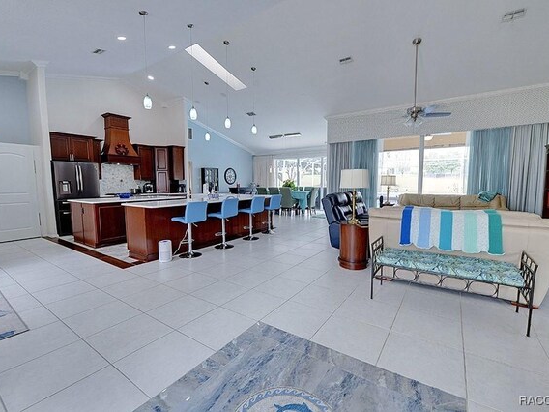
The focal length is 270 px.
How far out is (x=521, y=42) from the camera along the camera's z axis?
4180mm

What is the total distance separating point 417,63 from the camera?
501 cm

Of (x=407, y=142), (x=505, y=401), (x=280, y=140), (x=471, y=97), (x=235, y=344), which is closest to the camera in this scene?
(x=505, y=401)

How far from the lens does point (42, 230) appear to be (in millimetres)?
6106

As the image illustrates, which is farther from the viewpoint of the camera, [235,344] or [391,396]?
[235,344]

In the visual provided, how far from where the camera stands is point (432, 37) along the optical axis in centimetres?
435

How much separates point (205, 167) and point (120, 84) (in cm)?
392

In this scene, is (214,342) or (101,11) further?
(101,11)

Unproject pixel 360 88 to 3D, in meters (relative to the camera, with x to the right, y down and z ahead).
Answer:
(2.01, -2.75, 6.18)

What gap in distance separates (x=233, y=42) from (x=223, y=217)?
349cm

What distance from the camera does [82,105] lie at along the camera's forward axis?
22.8 feet

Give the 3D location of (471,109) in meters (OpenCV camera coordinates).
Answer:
(4.48, -2.18, 5.94)

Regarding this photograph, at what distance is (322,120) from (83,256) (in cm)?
715

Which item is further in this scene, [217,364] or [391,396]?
[217,364]

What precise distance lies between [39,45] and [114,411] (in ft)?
20.0

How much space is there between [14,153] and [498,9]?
894cm

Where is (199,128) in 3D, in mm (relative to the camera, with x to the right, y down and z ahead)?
(-2866, -3000, 10336)

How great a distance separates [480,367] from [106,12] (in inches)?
227

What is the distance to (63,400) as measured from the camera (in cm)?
156

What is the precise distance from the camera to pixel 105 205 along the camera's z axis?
17.2 feet

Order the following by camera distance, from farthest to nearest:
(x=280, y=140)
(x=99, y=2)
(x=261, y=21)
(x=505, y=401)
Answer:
(x=280, y=140), (x=261, y=21), (x=99, y=2), (x=505, y=401)

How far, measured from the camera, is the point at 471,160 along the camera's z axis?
20.2ft

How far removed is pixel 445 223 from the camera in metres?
2.74
